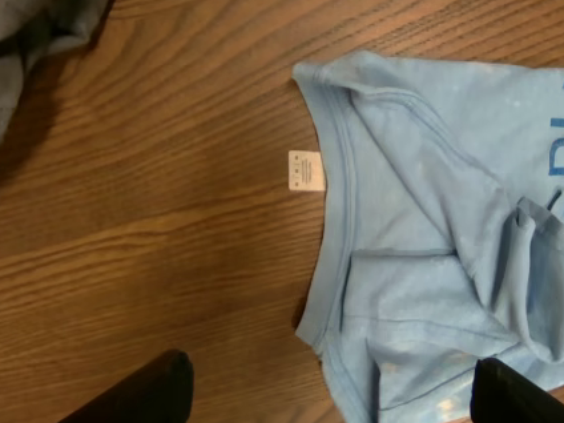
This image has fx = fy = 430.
Estimate, in the real 3D scene, the distance from the spot at pixel 153,139 to the spot at pixel 169,366. Give it in inches. A rough figure will do.
Answer: 9
Estimate the camera's range to the spot at pixel 119,60. Give it in inches. A rough figure will do.
Answer: 11
Estimate depth: the spot at pixel 41,264. Give it in inches. A rough figure will do.
Answer: 12
